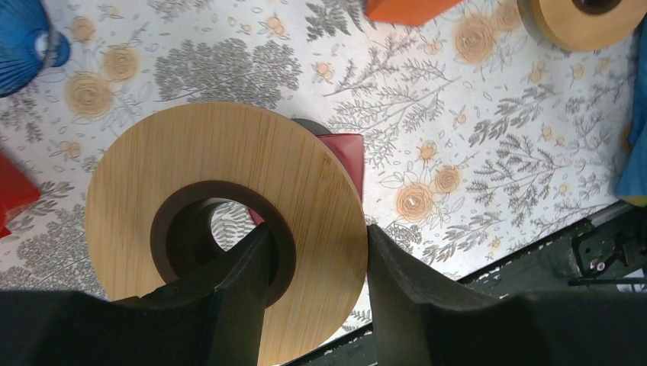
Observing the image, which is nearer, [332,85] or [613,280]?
[332,85]

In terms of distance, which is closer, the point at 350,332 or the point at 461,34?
the point at 461,34

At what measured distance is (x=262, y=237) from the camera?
121 mm

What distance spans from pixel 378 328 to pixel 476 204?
11.23 inches

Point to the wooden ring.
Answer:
(229, 152)

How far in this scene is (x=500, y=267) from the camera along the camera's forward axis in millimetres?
374

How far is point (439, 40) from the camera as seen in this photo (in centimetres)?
31.7

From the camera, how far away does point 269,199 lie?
0.125 m

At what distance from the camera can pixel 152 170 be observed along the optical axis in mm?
125

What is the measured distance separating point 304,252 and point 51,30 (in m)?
0.313

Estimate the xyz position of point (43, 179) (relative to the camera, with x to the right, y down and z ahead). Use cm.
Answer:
(-26.1, -0.6, 30.1)

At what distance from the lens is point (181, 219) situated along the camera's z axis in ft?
0.439

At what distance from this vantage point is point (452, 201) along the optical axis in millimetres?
351

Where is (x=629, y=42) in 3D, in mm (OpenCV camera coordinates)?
(316, -150, 339)

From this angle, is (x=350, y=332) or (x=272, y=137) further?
(x=350, y=332)

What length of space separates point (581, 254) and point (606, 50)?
222 mm

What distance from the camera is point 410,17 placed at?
0.948 ft

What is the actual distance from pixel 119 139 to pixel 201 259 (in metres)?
0.062
